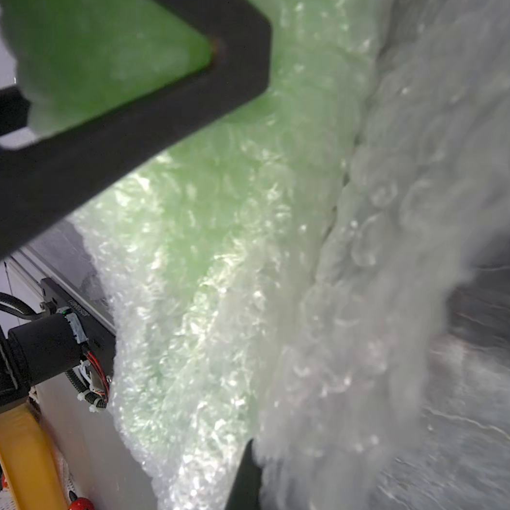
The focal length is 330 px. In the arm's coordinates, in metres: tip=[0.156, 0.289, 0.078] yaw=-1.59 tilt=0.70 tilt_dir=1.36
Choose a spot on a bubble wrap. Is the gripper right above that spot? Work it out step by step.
Bubble wrap: at (197, 354)
Going straight down, the gripper lands at: (362, 357)
Offset right in the picture ~ -0.031 m
Offset up in the picture ~ 0.019 m
Picture right, in the arm's axes = (cos(yaw), sin(yaw)) = (cos(-1.59), sin(-1.59)) = (-0.019, -1.000)
Picture up, in the arm's axes = (-sin(yaw), cos(yaw)) = (1.000, -0.019)
Move = offset right * picture right + offset up * picture up = -0.031 * (-0.019, -1.000) + 0.019 * (1.000, -0.019) = (0.020, 0.031) m
Goal = tip + move = (0.156, 0.289) + (0.020, 0.031) = (0.176, 0.320) m
Distance to move = sqrt(0.020**2 + 0.031**2) = 0.037 m
Lined up (within 0.02 m)? 0.037 >= 0.02, so no
